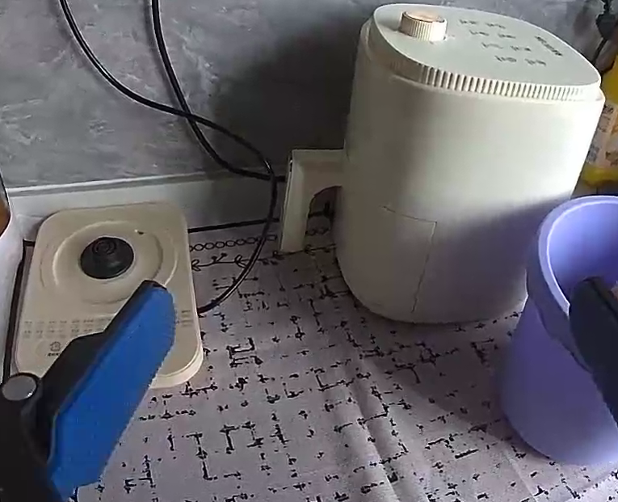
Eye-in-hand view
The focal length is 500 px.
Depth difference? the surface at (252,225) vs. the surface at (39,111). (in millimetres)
About 122 mm

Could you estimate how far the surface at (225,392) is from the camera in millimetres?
About 415 mm

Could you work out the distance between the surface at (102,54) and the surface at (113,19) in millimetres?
About 37 mm

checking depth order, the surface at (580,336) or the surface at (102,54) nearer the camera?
The surface at (580,336)

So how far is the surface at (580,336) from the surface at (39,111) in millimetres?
About 513 mm

